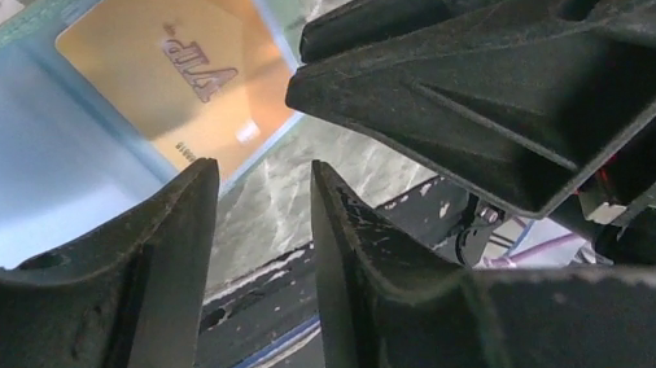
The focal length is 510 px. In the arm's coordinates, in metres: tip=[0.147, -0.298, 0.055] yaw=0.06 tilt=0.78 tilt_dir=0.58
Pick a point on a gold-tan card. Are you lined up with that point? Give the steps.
Gold-tan card: pixel (178, 49)
Going straight down, the gripper lands at: (213, 122)
Gap right in the picture ≈ -0.010 m
Gap up in the picture ≈ 0.030 m
Picture right, in the arm's axes = (cos(yaw), sin(yaw)) = (cos(0.06), sin(0.06)) = (0.998, 0.060)
Picture up, in the arm's axes = (-sin(yaw), cos(yaw)) = (-0.060, 0.998)
Move = gap right × picture right + gap up × picture up = -0.010 × (0.998, 0.060) + 0.030 × (-0.060, 0.998) = (-0.012, 0.029) m
New position = tip + move = (0.147, -0.298) + (-0.012, 0.029) = (0.135, -0.269) m
Length of the move = √((-0.012)² + 0.029²) = 0.031 m
Lined up (within 0.02 m)? 0.031 ≥ 0.02, so no
